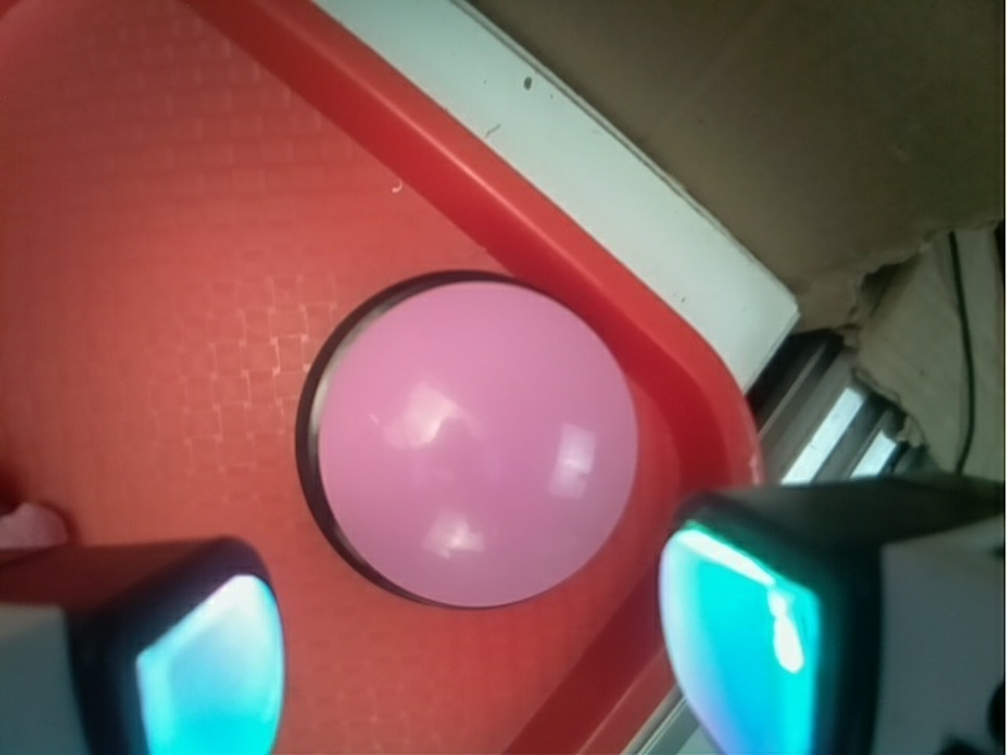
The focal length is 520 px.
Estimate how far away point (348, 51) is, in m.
0.131
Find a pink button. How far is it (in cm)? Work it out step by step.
Position in the image: (477, 460)
Edge pixels: (475, 277), (475, 607)
Span in pixels = 607 − 277 = 330 px
Actual span ≈ 7.2 cm
Distance from the camera = focal length × actual span ÷ span in pixels = 520 × 7.2 ÷ 330 = 11.3 cm
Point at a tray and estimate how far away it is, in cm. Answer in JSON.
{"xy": [175, 220], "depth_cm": 13.8}
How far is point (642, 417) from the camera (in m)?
0.156
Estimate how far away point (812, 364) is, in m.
0.166
